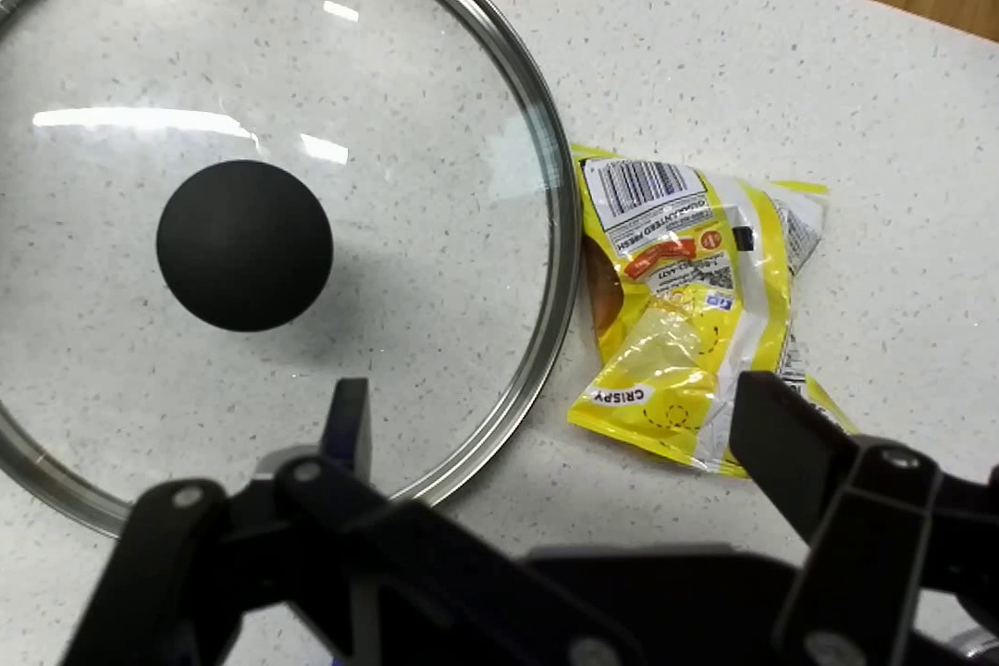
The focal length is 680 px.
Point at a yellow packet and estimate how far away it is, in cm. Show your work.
Location: (677, 324)
Endpoints: (711, 471), (715, 173)
Span in the image = √((715 - 711)² + (471 - 173)²) = 298 px
Real span ≈ 12.3 cm
Distance from the camera = focal length × real span / span in the image = 680 × 12.3 / 298 = 28.1 cm
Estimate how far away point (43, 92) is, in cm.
27.2
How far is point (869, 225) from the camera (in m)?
0.337
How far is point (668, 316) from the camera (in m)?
0.279
